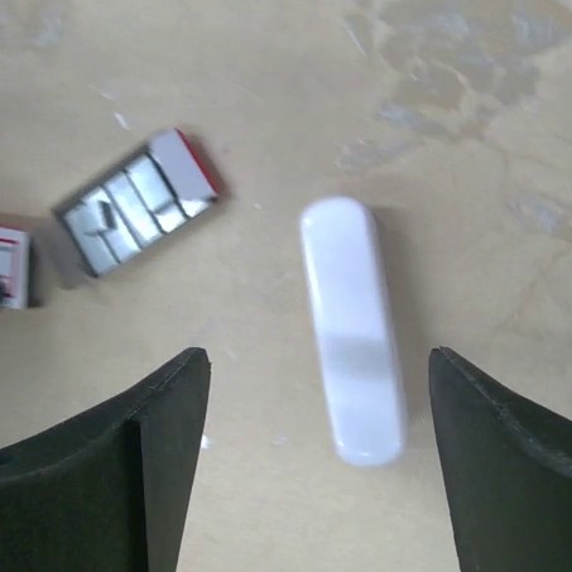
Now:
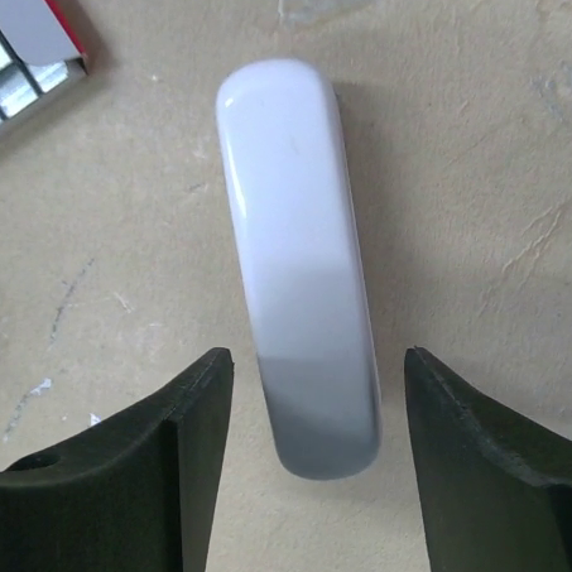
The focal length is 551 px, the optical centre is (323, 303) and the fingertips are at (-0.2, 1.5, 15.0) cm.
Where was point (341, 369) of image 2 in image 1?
[379, 391]
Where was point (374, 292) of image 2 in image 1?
[402, 344]
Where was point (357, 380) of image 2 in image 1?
[390, 397]
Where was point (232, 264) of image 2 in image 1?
[306, 326]
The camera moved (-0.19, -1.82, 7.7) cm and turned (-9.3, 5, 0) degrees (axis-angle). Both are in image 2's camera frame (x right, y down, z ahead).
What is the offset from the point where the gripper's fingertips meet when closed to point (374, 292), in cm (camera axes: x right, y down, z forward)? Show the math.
Same point in image 1: (402, 344)
Lens distortion: small
Corrected for the turn = (402, 344) rotated by (9.3, -5, 0) degrees = (353, 254)
Disparity in y = 254 - 292 = -38 px
Pixels from centre = 254 - 303 = -49 px
Depth = (focal length · move down - pixels from centre · move ahead) / disparity = (551 · (-1.82) - (-49) · 7.7) / (-38) = (-1002.82 - (-377.3)) / (-38) = -625.52 / (-38) = 16.5 cm
Right of the camera = (x - centre x) · depth / focal length = (374 - 323) · 16.5 / 551 = 1.5 cm
Down from the camera = (y - centre y) · depth / focal length = (292 - 303) · 16.5 / 551 = -0.3 cm
From the fingertips = (right, down, depth) - fingertips = (1.5, -0.3, 16.5) - (-0.2, 1.5, 15.0) = (1.7, -1.8, 1.5) cm
Between the fingers? no
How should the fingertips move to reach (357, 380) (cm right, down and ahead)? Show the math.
Same point in image 1: (390, 397)
Lens distortion: small
Corrected for the turn = (390, 397) rotated by (9.3, -5, 0) degrees = (341, 306)
Disparity in y = 306 - 380 = -74 px
Pixels from centre = 306 - 303 = 3 px
Depth = (focal length · move down - pixels from centre · move ahead) / disparity = (551 · (-1.82) - 3 · 7.7) / (-74) = (-1002.82 - 23.1) / (-74) = -1025.92 / (-74) = 13.9 cm
Right of the camera = (x - centre x) · depth / focal length = (357 - 323) · 13.9 / 551 = 0.9 cm
Down from the camera = (y - centre y) · depth / focal length = (380 - 303) · 13.9 / 551 = 1.9 cm
From the fingertips = (right, down, depth) - fingertips = (0.9, 1.9, 13.9) - (-0.2, 1.5, 15.0) = (1.1, 0.4, -1.1) cm
Between the fingers? yes
